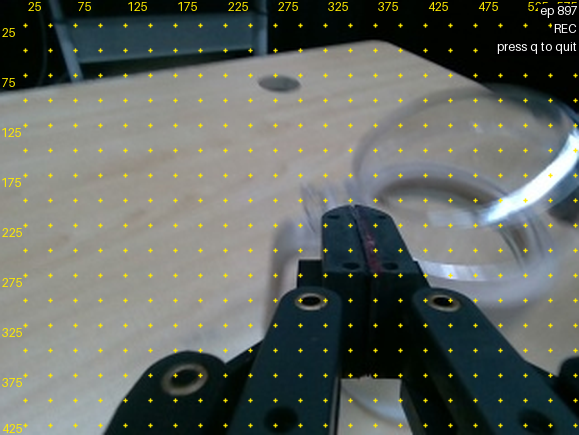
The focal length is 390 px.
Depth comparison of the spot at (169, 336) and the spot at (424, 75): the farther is the spot at (424, 75).
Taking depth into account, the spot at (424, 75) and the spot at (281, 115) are 9.4 inches apart.
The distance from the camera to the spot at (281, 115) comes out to 15.9 inches.
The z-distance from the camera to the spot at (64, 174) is 12.1 inches.
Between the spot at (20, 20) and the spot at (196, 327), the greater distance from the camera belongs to the spot at (20, 20).
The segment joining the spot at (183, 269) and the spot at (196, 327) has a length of 1.7 inches.
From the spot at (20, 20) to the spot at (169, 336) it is 62.9 inches.
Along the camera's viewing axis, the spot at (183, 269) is 9.5 inches out.
